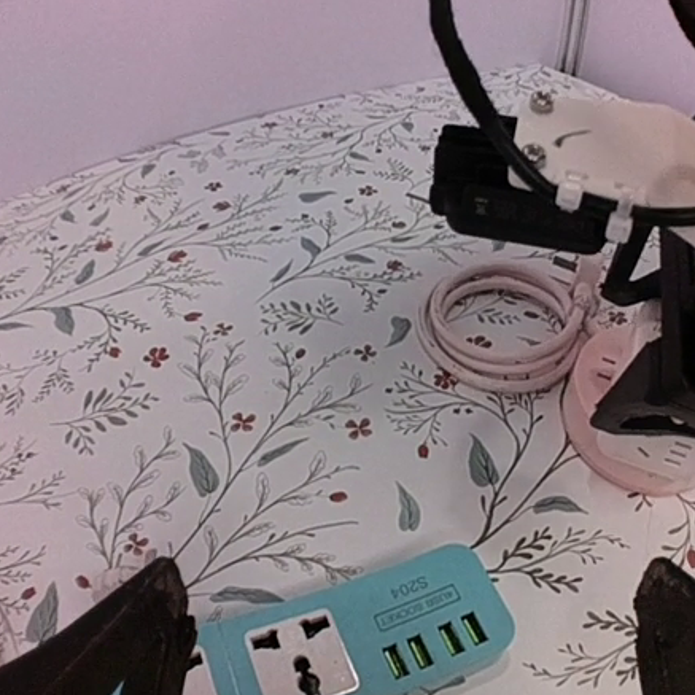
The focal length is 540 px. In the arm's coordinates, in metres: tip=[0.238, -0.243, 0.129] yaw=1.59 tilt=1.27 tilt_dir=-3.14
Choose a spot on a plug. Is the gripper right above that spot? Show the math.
Plug: at (299, 657)
Spot straight below the gripper: (394, 685)
Offset right in the image ≈ -0.034 m
Offset up in the image ≈ 0.009 m
Image right, in the arm's axes = (cos(yaw), sin(yaw)) = (cos(1.59), sin(1.59)) = (-0.019, 1.000)
Image up, in the arm's axes = (-sin(yaw), cos(yaw)) = (-1.000, -0.019)
Move = offset right × image right + offset up × image up = -0.034 × (-0.019, 1.000) + 0.009 × (-1.000, -0.019) = (-0.008, -0.034) m
New position = tip + move = (0.238, -0.243) + (-0.008, -0.034) = (0.230, -0.277) m
Length of the move = √((-0.008)² + (-0.034)²) = 0.035 m
Lined up (within 0.02 m)? 0.035 ≥ 0.02, so no
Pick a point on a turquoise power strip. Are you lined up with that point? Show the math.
Turquoise power strip: at (412, 625)
Spot straight below the gripper: (394, 685)
Offset right in the image ≈ 0.006 m
Offset up in the image ≈ 0.023 m
Image right, in the arm's axes = (cos(yaw), sin(yaw)) = (cos(1.59), sin(1.59)) = (-0.019, 1.000)
Image up, in the arm's axes = (-sin(yaw), cos(yaw)) = (-1.000, -0.019)
Move = offset right × image right + offset up × image up = 0.006 × (-0.019, 1.000) + 0.023 × (-1.000, -0.019) = (-0.023, 0.006) m
New position = tip + move = (0.238, -0.243) + (-0.023, 0.006) = (0.215, -0.237) m
Length of the move = √((-0.023)² + 0.006²) = 0.024 m
Lined up (within 0.02 m)? 0.024 ≥ 0.02, so no
